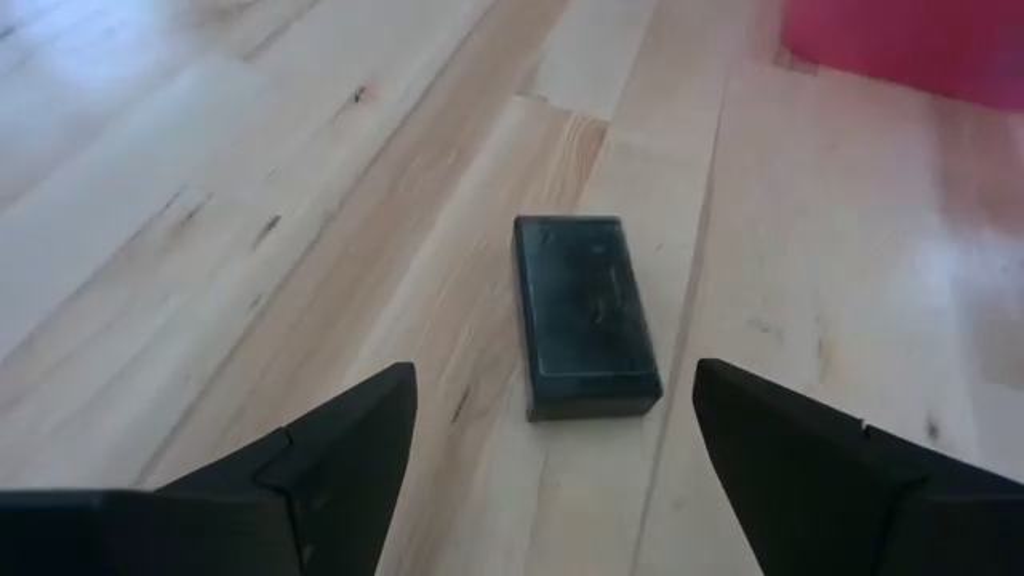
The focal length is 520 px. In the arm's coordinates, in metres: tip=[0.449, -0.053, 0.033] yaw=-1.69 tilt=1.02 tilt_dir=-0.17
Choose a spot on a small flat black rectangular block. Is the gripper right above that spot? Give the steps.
Small flat black rectangular block: pixel (584, 314)
Where the gripper would land: (540, 452)
Gap right in the picture ≈ 0.011 m
Gap up in the picture ≈ 0.034 m
Picture right, in the arm's axes = (cos(yaw), sin(yaw)) = (cos(-1.69), sin(-1.69)) = (-0.119, -0.993)
Picture up, in the arm's axes = (-sin(yaw), cos(yaw)) = (0.993, -0.119)
Move = gap right × picture right + gap up × picture up = 0.011 × (-0.119, -0.993) + 0.034 × (0.993, -0.119) = (0.032, -0.015) m
Target = tip + move = (0.449, -0.053) + (0.032, -0.015) = (0.481, -0.068) m
Length of the move = √(0.032² + (-0.015)²) = 0.035 m
Lined up (within 0.02 m)? 0.035 ≥ 0.02, so no
